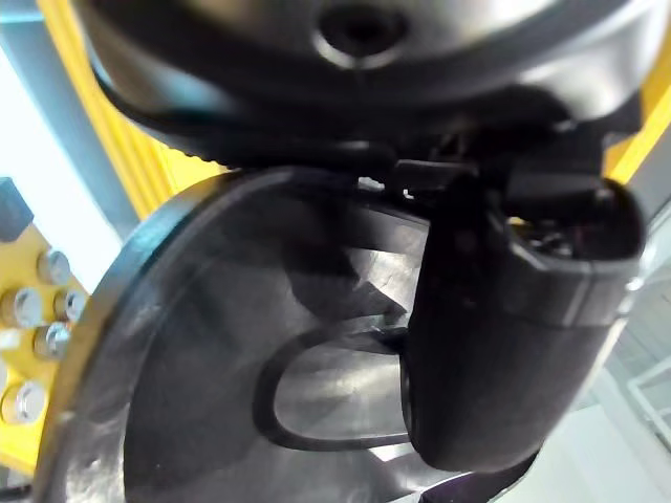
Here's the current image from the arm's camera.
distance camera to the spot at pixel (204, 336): 7.6cm
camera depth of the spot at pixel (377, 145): 5.5cm
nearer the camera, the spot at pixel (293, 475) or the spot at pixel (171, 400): the spot at pixel (171, 400)
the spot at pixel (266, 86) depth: 4.4cm
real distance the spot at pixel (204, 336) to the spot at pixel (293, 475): 6.5cm
